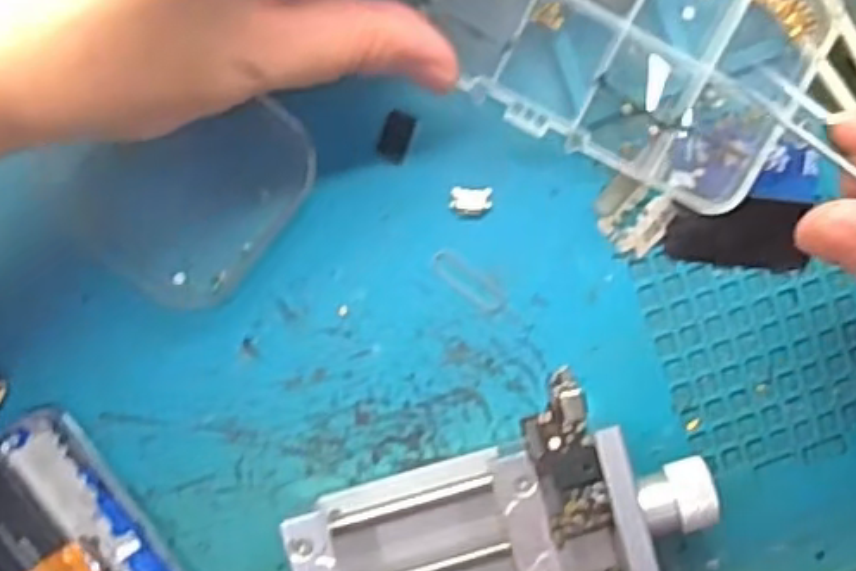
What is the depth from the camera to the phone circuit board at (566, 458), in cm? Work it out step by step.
Edge pixels: (551, 376), (587, 533)
True span parallel to the image plane ≈ 4.5 cm
Span in the image = √((587 − 551)² + (533 − 376)²) = 161 px
Focal length ≈ 970 px
Depth = focal length × true span ÷ span in the image = 970 × 4.5 ÷ 161 = 27.1 cm
